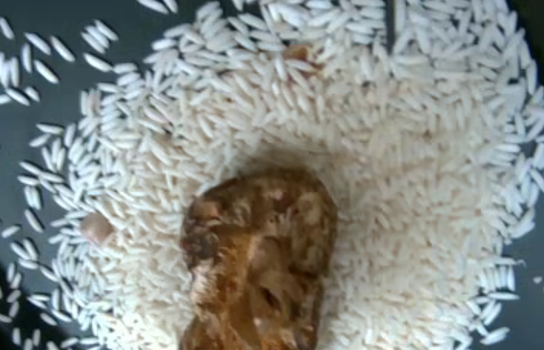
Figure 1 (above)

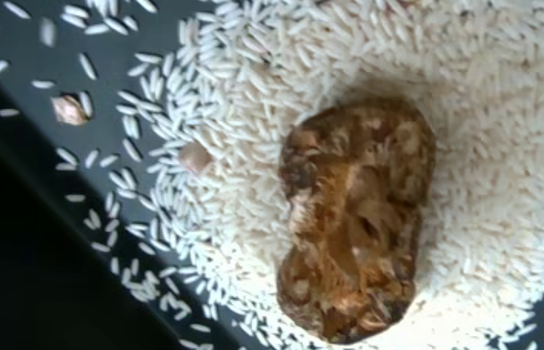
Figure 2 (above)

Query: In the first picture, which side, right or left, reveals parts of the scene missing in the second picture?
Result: right
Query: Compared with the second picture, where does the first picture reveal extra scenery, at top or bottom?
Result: top
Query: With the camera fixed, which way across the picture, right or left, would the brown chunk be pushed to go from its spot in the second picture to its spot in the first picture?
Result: left
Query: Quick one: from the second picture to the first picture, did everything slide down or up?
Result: down
